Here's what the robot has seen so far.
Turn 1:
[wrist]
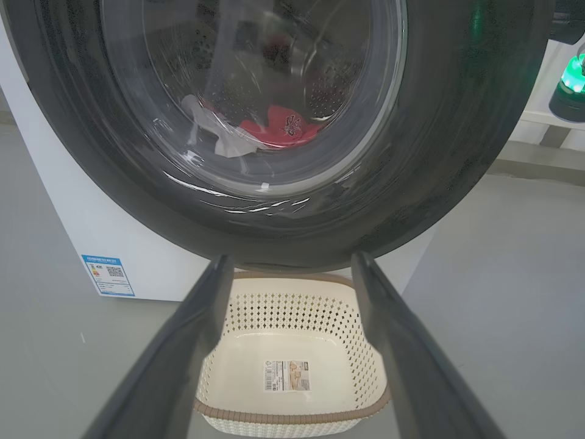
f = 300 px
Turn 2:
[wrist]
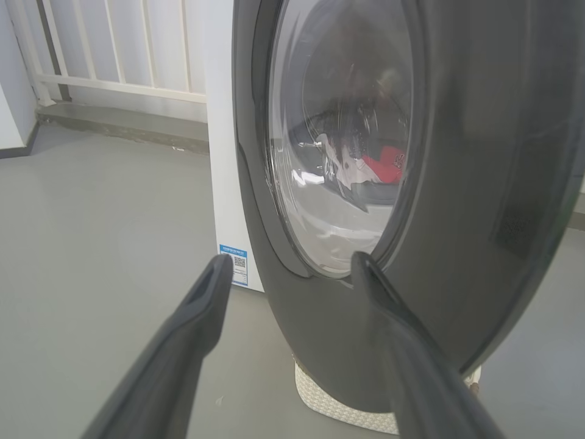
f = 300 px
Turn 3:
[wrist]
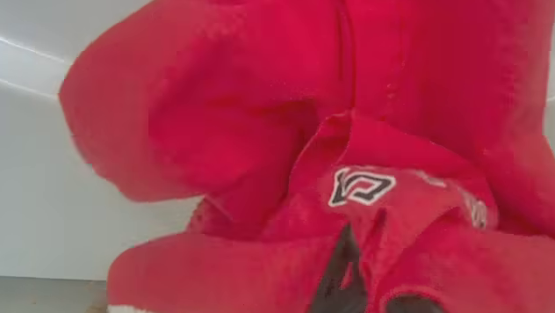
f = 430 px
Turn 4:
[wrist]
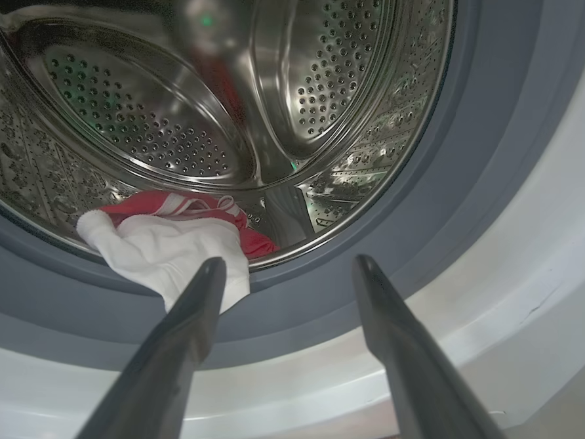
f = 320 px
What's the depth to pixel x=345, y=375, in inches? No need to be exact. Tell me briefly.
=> About 9 inches from the camera.
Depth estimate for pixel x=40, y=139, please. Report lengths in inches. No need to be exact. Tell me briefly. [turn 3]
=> I'd say 12 inches.
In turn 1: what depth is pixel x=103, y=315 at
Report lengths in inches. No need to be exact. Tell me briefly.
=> Estimated at 20 inches.
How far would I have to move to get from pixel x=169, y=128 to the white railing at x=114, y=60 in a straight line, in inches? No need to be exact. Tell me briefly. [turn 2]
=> Looks like 13 inches.
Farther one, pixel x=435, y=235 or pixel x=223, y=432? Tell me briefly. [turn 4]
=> Pixel x=223, y=432 is farther.
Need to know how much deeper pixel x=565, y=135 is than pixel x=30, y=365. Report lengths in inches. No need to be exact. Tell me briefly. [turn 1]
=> 31 inches.
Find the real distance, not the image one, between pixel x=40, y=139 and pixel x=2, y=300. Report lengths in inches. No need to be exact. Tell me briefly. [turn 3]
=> About 6 inches.
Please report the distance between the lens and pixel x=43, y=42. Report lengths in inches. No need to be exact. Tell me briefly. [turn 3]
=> It's roughly 9 inches from the lens.
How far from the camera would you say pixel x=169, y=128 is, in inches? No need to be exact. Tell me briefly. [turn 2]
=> Looks like 49 inches.
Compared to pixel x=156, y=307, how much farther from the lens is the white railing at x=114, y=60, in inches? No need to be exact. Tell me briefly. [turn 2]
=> About 24 inches further away.
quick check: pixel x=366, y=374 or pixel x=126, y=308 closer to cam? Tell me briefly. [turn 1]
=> Pixel x=366, y=374 is closer.
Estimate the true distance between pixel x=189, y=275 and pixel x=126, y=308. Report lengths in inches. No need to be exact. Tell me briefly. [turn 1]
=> roughly 6 inches
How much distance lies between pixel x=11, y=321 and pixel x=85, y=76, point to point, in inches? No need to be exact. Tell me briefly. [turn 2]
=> Roughly 45 inches in a straight line.
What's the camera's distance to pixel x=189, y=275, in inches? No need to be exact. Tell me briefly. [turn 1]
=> Somewhere near 21 inches.
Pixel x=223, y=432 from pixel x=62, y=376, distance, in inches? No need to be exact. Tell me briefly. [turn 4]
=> roughly 5 inches
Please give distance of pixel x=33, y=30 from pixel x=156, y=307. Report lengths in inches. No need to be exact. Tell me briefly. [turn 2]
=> Straight line: 52 inches.
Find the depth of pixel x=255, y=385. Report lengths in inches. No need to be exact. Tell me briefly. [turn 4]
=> Roughly 9 inches from the viewpoint.
